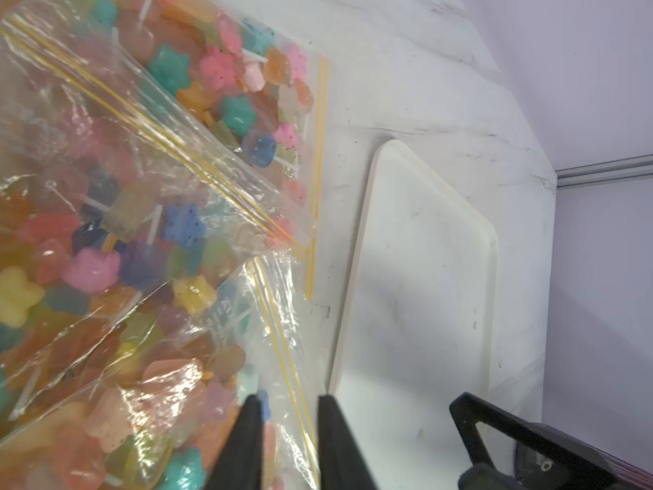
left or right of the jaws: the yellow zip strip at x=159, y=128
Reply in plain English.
Aligning the TCP with the yellow zip strip at x=159, y=128 requires a shift to the left.

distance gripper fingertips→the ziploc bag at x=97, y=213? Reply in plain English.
From the fingertips, the distance to the ziploc bag at x=97, y=213 comes to 4.8 inches.

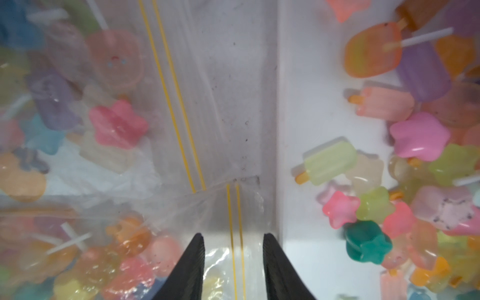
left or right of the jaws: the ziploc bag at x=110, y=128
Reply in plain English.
Aligning the TCP with the ziploc bag at x=110, y=128 requires a shift to the left.

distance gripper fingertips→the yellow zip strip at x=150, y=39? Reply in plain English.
From the fingertips, the distance to the yellow zip strip at x=150, y=39 comes to 4.2 inches.

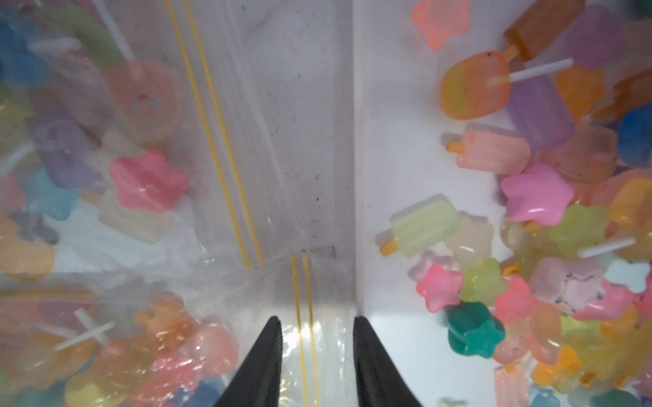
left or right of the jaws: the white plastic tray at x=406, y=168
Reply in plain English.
Aligning the TCP with the white plastic tray requires a shift to the right.

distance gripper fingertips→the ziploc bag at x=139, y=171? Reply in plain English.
From the fingertips, the distance to the ziploc bag at x=139, y=171 comes to 3.6 inches.

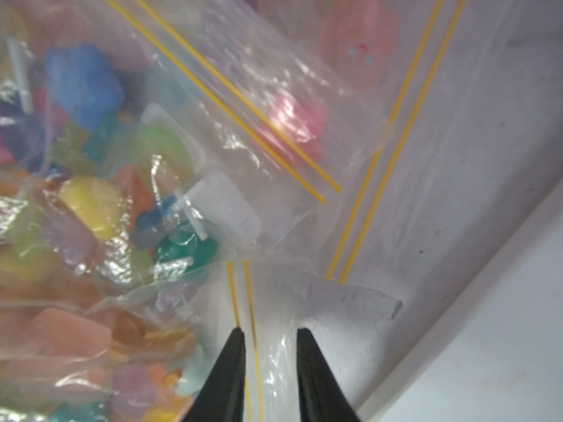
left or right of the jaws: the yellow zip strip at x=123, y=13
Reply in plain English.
Aligning the TCP with the yellow zip strip at x=123, y=13 requires a shift to the left.

